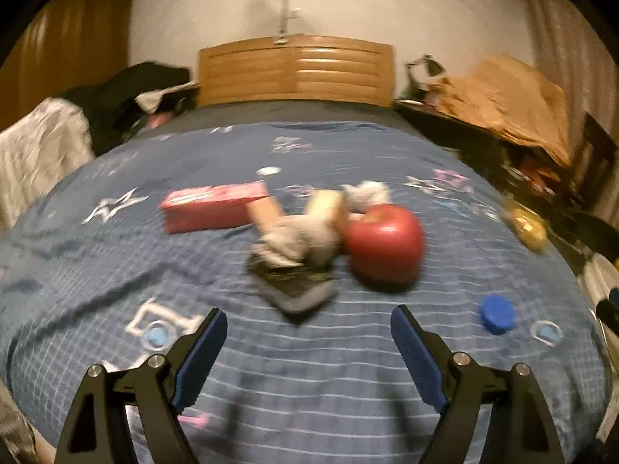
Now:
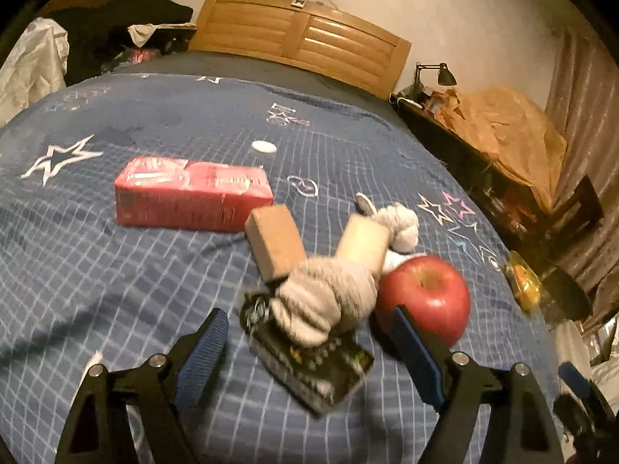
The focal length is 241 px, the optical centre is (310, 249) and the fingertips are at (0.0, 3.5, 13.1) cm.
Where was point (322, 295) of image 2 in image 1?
[290, 236]
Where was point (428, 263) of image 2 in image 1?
[378, 209]
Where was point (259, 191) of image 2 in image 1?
[258, 193]
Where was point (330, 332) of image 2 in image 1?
[303, 261]
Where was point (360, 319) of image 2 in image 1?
[325, 252]
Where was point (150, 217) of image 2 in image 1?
[187, 223]
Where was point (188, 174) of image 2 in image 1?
[209, 193]
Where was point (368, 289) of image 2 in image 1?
[328, 231]
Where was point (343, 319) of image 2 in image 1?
[311, 252]
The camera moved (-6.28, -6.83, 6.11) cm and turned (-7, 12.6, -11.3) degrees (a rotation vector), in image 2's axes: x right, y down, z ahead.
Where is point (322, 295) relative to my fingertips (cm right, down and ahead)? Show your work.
Same point in image 1: (290, 236)
Lens distortion: small
Corrected for the turn = (290, 236) rotated by (7, -12.6, 11.3) degrees = (240, 196)
Disparity in y = 196 - 295 = -99 px
Pixels from centre = 196 - 249 = -53 px
Depth = (focal length · move down - pixels from centre · move ahead) / disparity = (241 · (-6.83) - (-53) · 6.11) / (-99) = (-1646.03 - (-323.83)) / (-99) = -1322.2 / (-99) = 13.4 cm
Right of the camera = (x - centre x) · depth / focal length = (322 - 310) · 13.4 / 241 = 0.7 cm
Down from the camera = (y - centre y) · depth / focal length = (295 - 249) · 13.4 / 241 = 2.6 cm
From the fingertips = (right, down, depth) - fingertips = (0.7, 2.6, 13.4) - (0.0, 3.5, 13.1) = (0.7, -0.9, 0.3) cm
Is that point where the fingertips would close? maybe
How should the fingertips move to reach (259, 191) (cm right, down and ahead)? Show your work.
Same point in image 1: (258, 193)
Lens distortion: small
Corrected for the turn = (258, 193) rotated by (7, -12.6, 11.3) degrees = (213, 140)
Disparity in y = 140 - 191 = -51 px
Pixels from centre = 140 - 249 = -109 px
Depth = (focal length · move down - pixels from centre · move ahead) / disparity = (241 · (-6.83) - (-109) · 6.11) / (-51) = (-1646.03 - (-665.99)) / (-51) = -980.04 / (-51) = 19.2 cm
Right of the camera ≈ -4.3 cm
Down from the camera ≈ -4.8 cm
From the fingertips = (right, down, depth) - fingertips = (-4.3, -4.8, 19.2) - (0.0, 3.5, 13.1) = (-4.3, -8.3, 6.1) cm
Is that point where the fingertips would close? no
